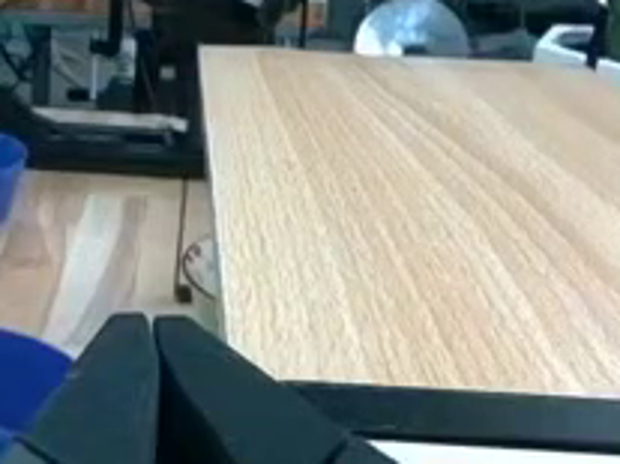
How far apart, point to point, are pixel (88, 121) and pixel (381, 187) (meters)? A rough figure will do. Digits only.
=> 0.55
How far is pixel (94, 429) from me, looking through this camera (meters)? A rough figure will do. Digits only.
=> 0.08
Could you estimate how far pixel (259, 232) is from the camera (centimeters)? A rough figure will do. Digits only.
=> 26
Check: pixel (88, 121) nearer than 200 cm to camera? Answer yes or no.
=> Yes.
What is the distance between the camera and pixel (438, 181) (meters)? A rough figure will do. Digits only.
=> 0.33
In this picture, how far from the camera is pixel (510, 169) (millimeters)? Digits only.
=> 350
